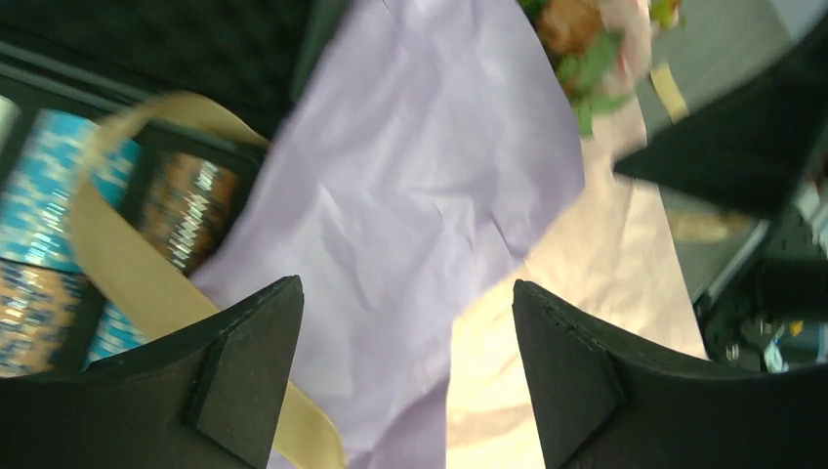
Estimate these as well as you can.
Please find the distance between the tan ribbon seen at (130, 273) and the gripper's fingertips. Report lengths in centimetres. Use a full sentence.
The Euclidean distance from the gripper fingertips to the tan ribbon seen at (130, 273) is 12.0 centimeters.

